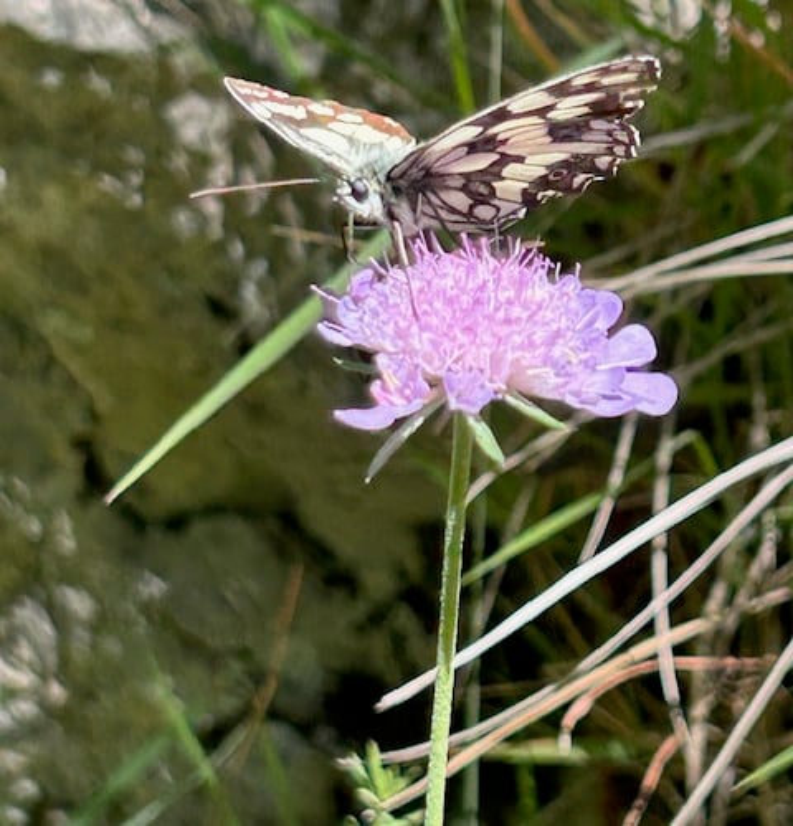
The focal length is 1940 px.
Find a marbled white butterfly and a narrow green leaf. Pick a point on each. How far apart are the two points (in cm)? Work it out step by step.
Marbled white butterfly: pixel (470, 149), depth ~ 17.9 cm
Narrow green leaf: pixel (243, 372), depth ~ 19.2 cm
Gap across the image ~ 3.0 cm
Depth gap = 19.2 - 17.9 = 1.3 cm
Distance = sqrt(gap across the image**2 + depth gap**2) = sqrt(3.0**2 + 1.3**2) = 3.3 cm
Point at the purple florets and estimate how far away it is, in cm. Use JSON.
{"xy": [491, 337], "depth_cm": 16.5}
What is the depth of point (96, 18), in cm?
21.1
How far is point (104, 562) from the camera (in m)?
0.23
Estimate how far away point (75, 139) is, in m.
0.21
